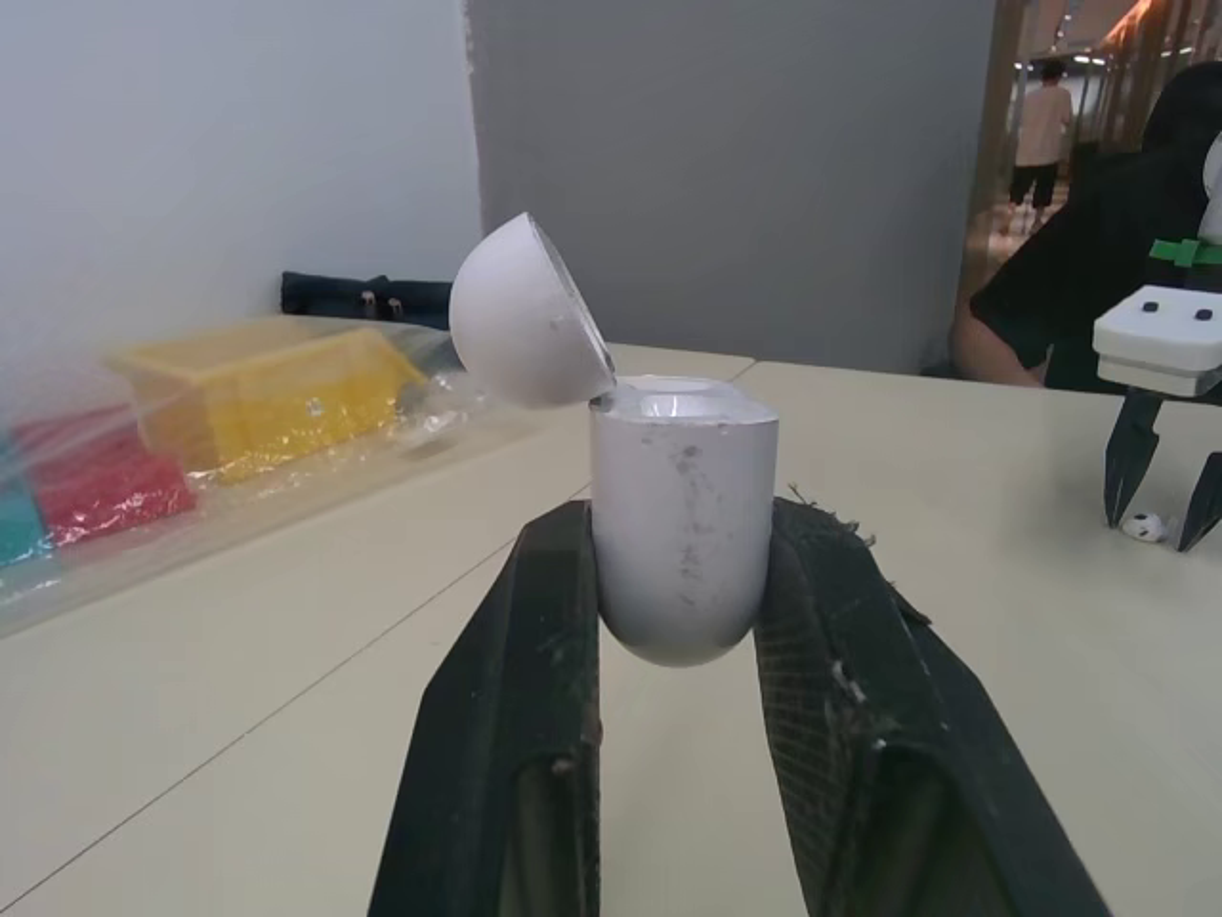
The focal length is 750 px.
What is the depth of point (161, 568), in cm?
38.5
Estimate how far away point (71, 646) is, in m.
0.325
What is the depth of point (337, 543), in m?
0.412
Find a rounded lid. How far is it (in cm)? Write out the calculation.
Location: (527, 339)
Edges: (479, 244), (559, 405)
Size in the image = √((559 - 479)² + (405 - 244)²) = 180 px
True size ≈ 1.9 cm
Distance from the camera = focal length × true size / size in the image = 750 × 1.9 / 180 = 7.9 cm
